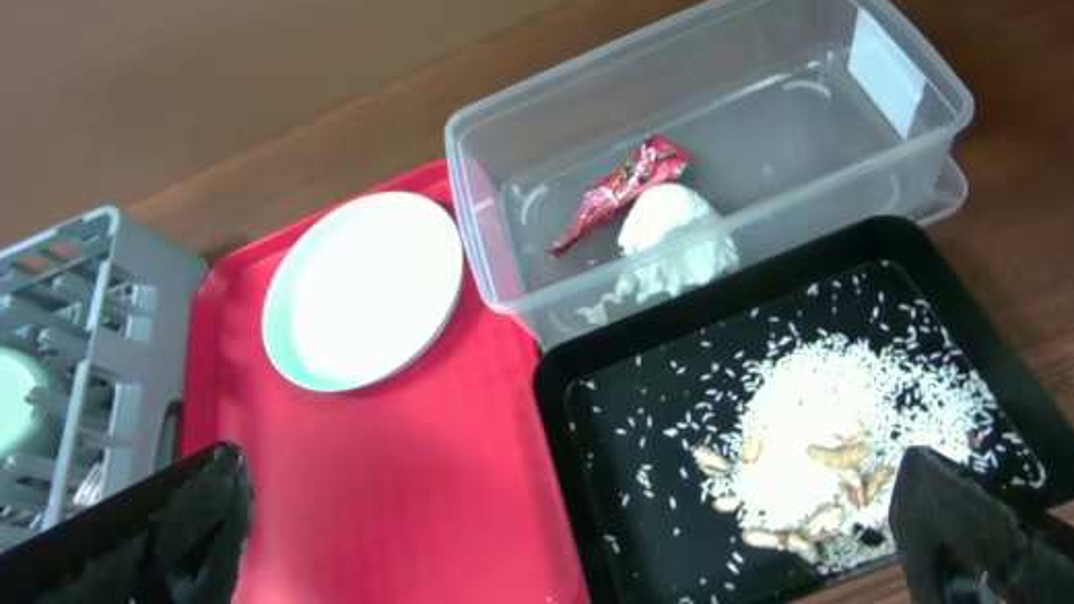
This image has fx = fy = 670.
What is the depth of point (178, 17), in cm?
61.1
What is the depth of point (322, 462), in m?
0.50
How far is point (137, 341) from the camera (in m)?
0.54
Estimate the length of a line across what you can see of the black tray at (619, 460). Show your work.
Actual size: about 27.0 cm
Edge pixels: (562, 489), (1023, 362)
Apparent size = sqrt((1023 - 562)^2 + (489 - 362)^2) = 478 px
